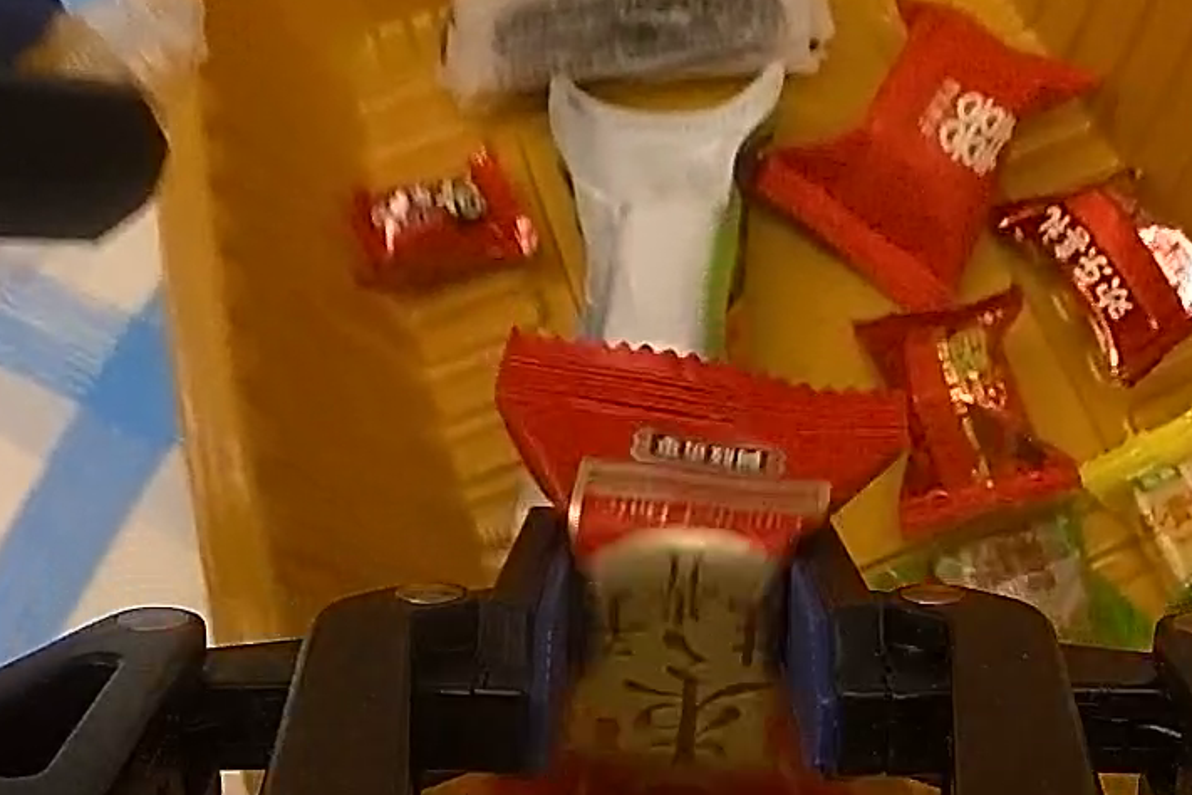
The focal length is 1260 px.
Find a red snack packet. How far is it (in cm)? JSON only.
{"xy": [901, 188], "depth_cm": 24.7}
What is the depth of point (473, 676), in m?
0.090
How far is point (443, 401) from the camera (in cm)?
25.3
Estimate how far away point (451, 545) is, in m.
0.227
